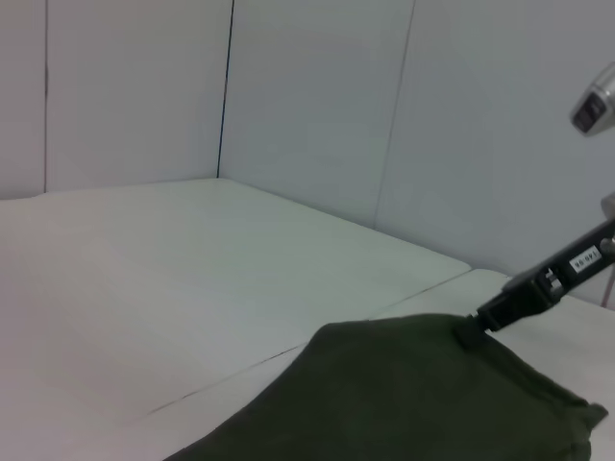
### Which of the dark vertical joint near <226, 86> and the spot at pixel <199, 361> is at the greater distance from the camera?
dark vertical joint near <226, 86>

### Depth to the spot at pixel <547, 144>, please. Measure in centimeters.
79.6

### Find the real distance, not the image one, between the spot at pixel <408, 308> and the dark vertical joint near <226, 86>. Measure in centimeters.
62.8

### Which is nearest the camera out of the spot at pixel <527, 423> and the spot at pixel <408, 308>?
spot at pixel <527, 423>

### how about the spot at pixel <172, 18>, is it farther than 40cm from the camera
Yes.

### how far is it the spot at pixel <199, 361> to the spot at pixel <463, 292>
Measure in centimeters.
39.4

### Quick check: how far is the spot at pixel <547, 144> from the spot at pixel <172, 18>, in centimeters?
61.2

